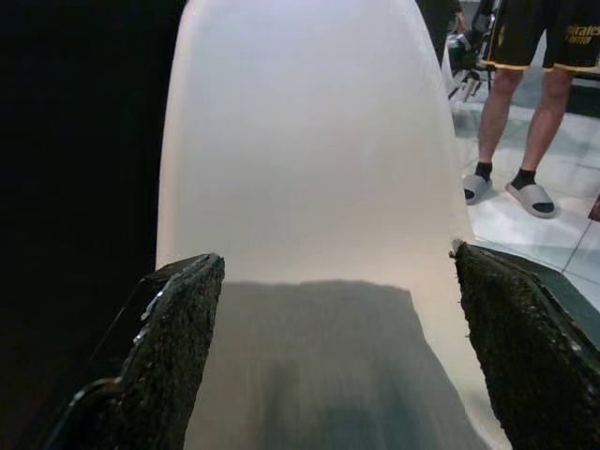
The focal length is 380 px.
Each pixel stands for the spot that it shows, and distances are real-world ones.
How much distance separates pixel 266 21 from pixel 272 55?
0.03 m

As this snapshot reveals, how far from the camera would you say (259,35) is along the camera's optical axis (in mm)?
391

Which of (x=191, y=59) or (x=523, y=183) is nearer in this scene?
(x=191, y=59)

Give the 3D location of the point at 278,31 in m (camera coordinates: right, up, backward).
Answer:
(-0.027, 0.201, -0.396)

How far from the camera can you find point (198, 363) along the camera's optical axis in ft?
0.30

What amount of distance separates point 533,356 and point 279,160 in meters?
0.39

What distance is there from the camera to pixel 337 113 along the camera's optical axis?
436mm

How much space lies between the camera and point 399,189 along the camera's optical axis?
475 mm

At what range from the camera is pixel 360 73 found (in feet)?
1.39

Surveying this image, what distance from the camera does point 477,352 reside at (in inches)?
3.63

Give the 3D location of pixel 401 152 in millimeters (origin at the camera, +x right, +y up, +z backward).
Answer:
(117, 86, -457)

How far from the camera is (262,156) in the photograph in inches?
16.96

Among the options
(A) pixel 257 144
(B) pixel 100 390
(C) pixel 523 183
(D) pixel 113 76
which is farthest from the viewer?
(C) pixel 523 183

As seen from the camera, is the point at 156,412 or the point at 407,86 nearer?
the point at 156,412

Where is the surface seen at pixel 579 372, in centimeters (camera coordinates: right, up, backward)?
(4.4, -2.4, -6.0)

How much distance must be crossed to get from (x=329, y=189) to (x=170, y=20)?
245 mm

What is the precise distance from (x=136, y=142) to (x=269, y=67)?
0.16 m

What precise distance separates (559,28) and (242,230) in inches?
52.57

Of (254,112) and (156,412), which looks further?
(254,112)

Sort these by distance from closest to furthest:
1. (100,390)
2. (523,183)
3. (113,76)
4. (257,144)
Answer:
(100,390) < (113,76) < (257,144) < (523,183)

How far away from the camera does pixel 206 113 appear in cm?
39.9

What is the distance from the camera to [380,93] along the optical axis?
0.43 meters

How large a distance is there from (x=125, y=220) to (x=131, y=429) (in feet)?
1.35
